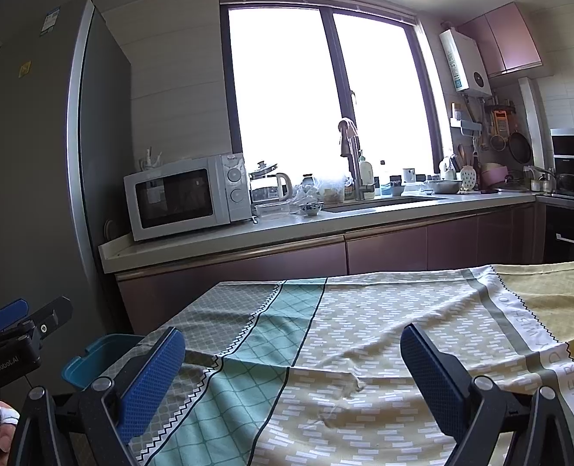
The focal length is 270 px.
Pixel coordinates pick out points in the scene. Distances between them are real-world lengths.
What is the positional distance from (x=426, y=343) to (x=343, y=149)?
1159 mm

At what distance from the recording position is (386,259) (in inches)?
34.29

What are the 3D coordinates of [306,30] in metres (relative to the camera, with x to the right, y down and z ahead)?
(0.120, -1.343, 1.377)

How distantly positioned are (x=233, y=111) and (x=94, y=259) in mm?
1027

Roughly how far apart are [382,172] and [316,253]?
869mm

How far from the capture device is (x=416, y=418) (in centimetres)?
16.8

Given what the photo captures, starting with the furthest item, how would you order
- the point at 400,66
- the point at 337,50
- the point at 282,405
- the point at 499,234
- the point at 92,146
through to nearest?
1. the point at 400,66
2. the point at 337,50
3. the point at 499,234
4. the point at 92,146
5. the point at 282,405

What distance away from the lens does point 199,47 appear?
1.150 metres

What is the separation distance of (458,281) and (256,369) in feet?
1.281

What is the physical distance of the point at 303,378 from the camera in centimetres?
25.3

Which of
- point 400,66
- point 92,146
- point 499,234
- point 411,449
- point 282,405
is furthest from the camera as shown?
point 400,66

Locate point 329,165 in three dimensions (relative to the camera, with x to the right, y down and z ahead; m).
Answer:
(0.243, -0.398, 1.514)

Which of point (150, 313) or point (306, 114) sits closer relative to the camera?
point (150, 313)

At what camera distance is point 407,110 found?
1.617 metres

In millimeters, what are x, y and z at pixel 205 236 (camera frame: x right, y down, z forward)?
(-251, 8, 797)

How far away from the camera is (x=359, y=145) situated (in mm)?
1369

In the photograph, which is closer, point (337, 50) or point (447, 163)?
point (337, 50)

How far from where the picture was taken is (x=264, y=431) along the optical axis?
7.12 inches

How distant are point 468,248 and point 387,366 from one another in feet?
3.275

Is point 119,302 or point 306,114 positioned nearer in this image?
point 119,302

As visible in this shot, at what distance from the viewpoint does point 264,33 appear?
4.359ft

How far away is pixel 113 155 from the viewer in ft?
2.879

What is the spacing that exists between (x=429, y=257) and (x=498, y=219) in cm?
55.6
